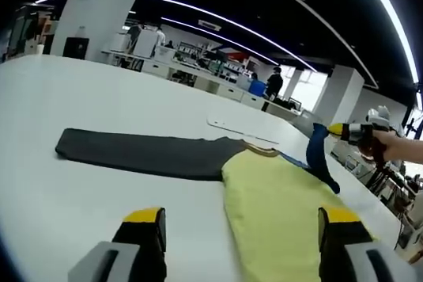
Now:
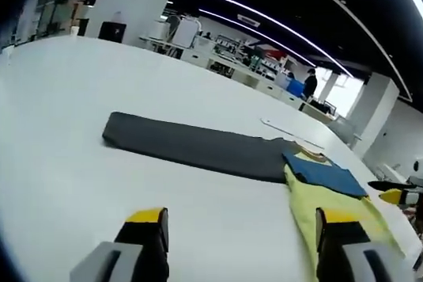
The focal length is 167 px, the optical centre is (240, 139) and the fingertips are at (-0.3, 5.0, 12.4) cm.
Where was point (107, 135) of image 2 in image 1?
[59, 149]
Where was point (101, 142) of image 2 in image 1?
[54, 155]
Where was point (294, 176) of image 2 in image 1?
[231, 173]
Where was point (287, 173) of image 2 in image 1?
[224, 170]
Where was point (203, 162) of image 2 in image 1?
[147, 167]
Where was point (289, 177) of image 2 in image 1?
[225, 174]
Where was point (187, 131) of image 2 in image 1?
[133, 140]
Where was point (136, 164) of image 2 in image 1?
[86, 174]
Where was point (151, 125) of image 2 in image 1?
[101, 137]
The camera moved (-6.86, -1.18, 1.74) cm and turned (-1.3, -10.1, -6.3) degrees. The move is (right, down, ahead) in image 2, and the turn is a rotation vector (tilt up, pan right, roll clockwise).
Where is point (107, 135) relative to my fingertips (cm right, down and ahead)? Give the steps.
Same point in image 1: (59, 149)
Lens distortion: too large to triangulate
Estimated depth ~ 18.3 cm
Right of the camera ~ -19.1 cm
Down from the camera ~ -0.5 cm
Offset = (right, down, depth) - fingertips = (-19.1, -0.5, 18.3) - (-0.3, 5.0, 12.4) = (-18.8, -5.5, 5.9) cm
Would the fingertips close on that exact spot? no
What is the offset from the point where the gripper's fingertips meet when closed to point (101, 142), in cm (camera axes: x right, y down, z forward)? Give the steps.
Same point in image 1: (54, 155)
Lens distortion: too large to triangulate
Estimated depth ~ 17.0 cm
Right of the camera ~ -19.1 cm
Down from the camera ~ 0.4 cm
Offset = (right, down, depth) - fingertips = (-19.1, 0.4, 17.0) - (-0.3, 5.0, 12.4) = (-18.8, -4.6, 4.6) cm
Would the fingertips close on that exact spot? no
